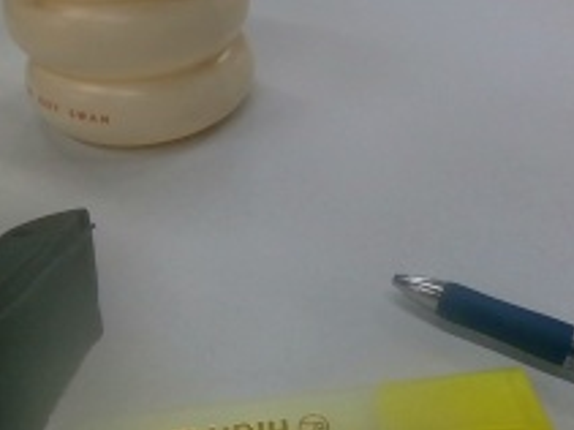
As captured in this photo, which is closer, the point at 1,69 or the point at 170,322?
the point at 170,322

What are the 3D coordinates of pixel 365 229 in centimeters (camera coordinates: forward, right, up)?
(21.4, 2.9, -0.5)

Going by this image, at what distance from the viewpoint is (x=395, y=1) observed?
0.380 meters

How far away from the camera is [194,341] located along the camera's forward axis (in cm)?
18.0

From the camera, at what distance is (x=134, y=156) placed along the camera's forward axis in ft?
0.835

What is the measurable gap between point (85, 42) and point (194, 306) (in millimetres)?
107

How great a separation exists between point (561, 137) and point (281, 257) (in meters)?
0.142

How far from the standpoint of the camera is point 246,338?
18.0 centimetres

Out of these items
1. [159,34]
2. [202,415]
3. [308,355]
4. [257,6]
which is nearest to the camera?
[202,415]

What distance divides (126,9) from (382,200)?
118mm

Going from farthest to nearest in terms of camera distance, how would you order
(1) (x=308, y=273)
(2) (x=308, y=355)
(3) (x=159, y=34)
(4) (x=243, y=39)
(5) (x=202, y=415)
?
(4) (x=243, y=39), (3) (x=159, y=34), (1) (x=308, y=273), (2) (x=308, y=355), (5) (x=202, y=415)

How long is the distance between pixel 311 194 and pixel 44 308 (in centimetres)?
16.2

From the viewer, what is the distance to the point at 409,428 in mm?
141

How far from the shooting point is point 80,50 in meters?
0.220

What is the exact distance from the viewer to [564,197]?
0.225 meters

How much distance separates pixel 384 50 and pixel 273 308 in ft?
0.631

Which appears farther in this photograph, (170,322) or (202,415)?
(170,322)

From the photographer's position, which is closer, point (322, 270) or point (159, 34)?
point (322, 270)

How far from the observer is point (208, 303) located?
7.54 inches

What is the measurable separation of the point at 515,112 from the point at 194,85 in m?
0.149

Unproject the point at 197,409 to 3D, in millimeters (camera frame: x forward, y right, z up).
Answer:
(150, -22, -48)

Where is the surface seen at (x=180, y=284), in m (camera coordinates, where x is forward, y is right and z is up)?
(0.198, -0.035, -0.023)

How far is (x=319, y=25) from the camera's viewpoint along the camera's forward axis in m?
0.353
